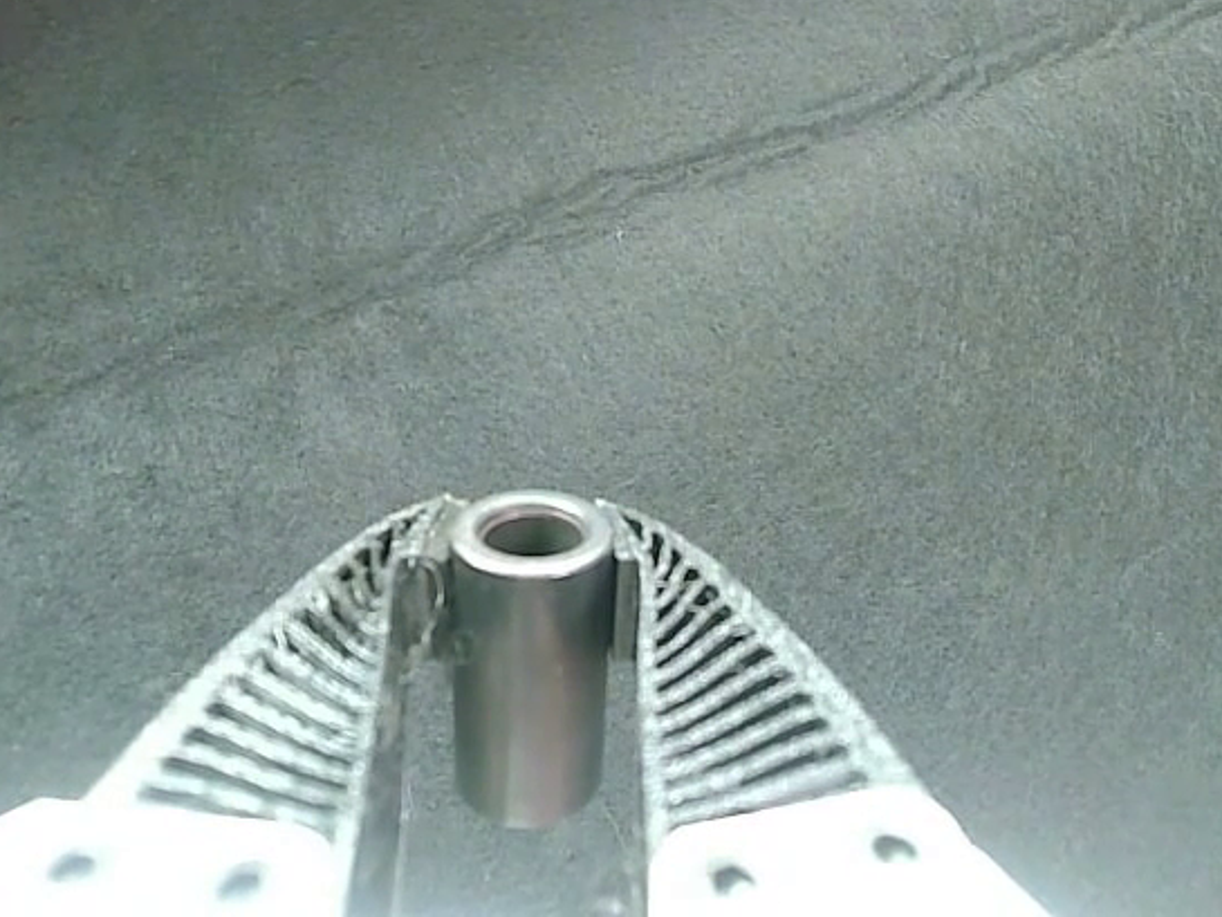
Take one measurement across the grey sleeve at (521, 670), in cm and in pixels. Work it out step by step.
Physical span ≈ 4.3 cm
Opposite edges: (505, 826), (540, 492)
Span in pixels = √((540 - 505)² + (826 - 492)²) = 336 px
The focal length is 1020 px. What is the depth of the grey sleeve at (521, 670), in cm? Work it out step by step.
Distance = focal length · physical span / span in pixels = 1020 · 4.3 / 336 = 13.1 cm
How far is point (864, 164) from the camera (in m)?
0.312
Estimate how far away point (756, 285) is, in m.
0.284
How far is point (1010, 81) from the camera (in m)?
0.336
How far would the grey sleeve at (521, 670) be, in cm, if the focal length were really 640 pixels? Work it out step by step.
Distance = focal length · physical span / span in pixels = 640 · 4.3 / 336 = 8.2 cm
